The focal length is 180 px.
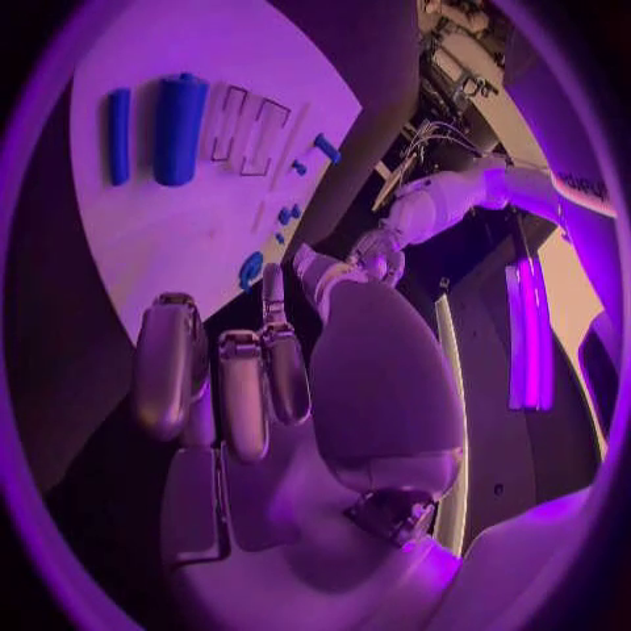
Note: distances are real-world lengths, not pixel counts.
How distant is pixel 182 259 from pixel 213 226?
0.165ft

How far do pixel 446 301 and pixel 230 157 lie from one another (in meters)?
2.878

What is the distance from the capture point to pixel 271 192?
0.236 metres

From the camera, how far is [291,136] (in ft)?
0.591

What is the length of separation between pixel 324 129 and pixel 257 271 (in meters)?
0.245

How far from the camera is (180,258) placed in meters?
0.168

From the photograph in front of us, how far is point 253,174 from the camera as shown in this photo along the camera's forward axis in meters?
0.163

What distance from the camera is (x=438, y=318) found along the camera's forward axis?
7.183 feet

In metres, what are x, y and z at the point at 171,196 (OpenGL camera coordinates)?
(-0.123, 0.083, -0.113)

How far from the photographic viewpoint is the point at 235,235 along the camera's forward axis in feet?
0.794

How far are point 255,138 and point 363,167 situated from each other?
1.610 feet

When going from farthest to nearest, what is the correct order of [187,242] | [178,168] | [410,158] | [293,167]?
[410,158], [293,167], [187,242], [178,168]

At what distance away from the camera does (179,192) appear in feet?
0.388

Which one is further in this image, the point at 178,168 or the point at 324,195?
the point at 324,195

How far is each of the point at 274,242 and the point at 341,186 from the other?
26.3 cm

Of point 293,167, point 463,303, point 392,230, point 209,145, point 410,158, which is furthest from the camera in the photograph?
point 463,303

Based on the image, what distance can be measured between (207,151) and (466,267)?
282.1 cm

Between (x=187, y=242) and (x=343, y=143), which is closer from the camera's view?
(x=187, y=242)

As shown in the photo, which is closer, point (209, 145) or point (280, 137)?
point (209, 145)

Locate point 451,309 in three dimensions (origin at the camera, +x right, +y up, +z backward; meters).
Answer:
(1.959, 0.056, -2.014)

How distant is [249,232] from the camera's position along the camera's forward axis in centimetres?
26.5

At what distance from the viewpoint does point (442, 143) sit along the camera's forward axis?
2.690ft

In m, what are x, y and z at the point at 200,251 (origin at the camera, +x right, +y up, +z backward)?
(-0.142, 0.065, -0.195)
